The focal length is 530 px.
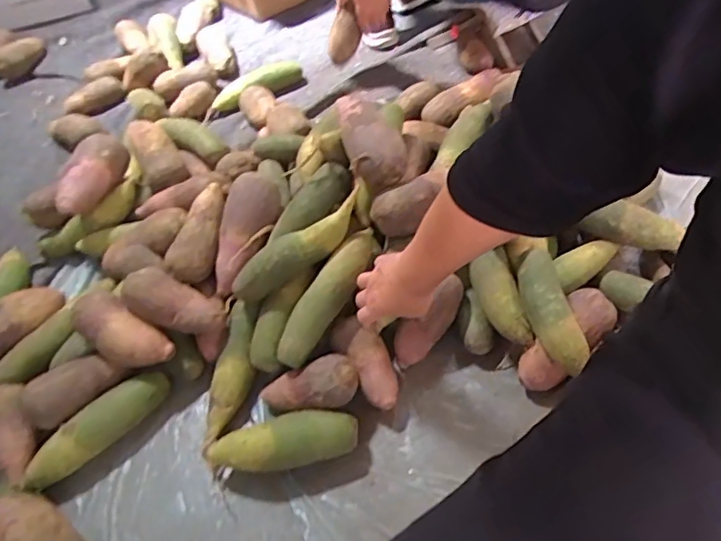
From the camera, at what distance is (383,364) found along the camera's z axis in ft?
2.362

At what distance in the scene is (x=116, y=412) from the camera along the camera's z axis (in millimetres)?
741

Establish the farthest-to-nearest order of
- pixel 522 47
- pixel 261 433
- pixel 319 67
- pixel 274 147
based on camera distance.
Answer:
1. pixel 319 67
2. pixel 522 47
3. pixel 274 147
4. pixel 261 433

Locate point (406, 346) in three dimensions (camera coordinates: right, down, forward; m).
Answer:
(0.065, 0.104, 0.740)

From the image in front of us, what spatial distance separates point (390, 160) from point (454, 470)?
0.405 meters

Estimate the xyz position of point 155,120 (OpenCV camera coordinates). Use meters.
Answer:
(-0.408, -0.301, 1.090)

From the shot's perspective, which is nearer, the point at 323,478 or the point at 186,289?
the point at 323,478

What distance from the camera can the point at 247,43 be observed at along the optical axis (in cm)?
140.4

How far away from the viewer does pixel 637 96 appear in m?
0.211

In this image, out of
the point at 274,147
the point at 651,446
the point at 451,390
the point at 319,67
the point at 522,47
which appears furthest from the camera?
the point at 319,67

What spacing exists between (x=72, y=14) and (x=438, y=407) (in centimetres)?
164.8

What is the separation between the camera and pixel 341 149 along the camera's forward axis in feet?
2.553

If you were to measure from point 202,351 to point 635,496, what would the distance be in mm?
636

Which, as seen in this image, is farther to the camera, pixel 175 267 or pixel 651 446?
pixel 175 267

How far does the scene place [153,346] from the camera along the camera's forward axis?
0.748 meters

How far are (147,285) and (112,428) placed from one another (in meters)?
0.190

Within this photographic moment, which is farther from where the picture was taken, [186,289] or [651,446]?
[186,289]

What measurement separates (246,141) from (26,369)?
0.594 m

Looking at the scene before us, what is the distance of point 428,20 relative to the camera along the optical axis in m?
1.474

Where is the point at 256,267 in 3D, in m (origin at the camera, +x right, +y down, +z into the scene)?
(-0.137, -0.005, 0.727)

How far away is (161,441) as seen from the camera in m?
0.751

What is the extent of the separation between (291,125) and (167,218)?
0.925 feet

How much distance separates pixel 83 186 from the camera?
0.911 meters
